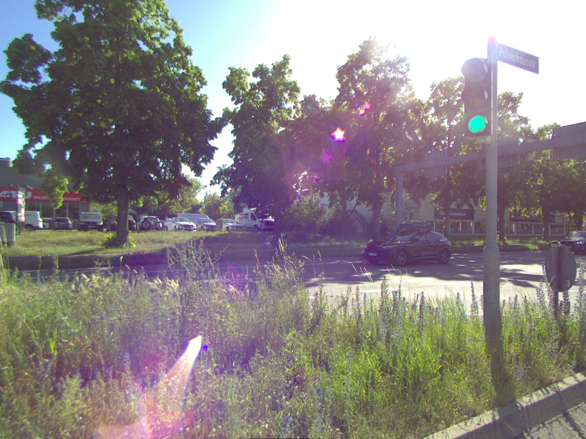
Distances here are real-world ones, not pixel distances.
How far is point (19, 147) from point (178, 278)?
1652cm

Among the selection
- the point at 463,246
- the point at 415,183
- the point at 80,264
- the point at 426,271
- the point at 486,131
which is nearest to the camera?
the point at 486,131

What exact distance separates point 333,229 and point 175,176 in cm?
2001

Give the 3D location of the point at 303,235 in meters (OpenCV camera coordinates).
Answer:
(0.93, 1.37, 32.76)

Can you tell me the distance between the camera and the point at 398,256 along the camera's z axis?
52.9 feet

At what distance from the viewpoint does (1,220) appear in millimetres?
23812

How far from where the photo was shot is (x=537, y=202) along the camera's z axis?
45.9 meters

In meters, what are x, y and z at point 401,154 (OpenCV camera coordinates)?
(8.33, -4.81, 27.96)

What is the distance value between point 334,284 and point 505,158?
16.3m

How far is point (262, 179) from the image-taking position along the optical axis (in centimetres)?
2410

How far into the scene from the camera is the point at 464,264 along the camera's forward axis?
15641mm

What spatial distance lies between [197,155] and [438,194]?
2534cm

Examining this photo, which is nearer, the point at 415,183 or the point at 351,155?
the point at 351,155

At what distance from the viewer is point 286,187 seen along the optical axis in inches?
946

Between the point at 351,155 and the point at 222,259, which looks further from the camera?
the point at 351,155

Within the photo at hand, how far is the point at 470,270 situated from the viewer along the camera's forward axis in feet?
43.1

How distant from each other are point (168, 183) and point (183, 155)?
6.38ft

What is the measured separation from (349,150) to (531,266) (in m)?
15.6

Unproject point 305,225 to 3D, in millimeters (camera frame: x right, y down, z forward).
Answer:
(1317, 592, 37753)

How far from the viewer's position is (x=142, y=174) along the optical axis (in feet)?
65.3

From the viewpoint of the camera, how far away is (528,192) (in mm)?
41336

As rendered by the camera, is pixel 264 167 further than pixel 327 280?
Yes

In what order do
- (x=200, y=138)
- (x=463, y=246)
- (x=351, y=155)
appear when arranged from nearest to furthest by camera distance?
(x=200, y=138), (x=351, y=155), (x=463, y=246)
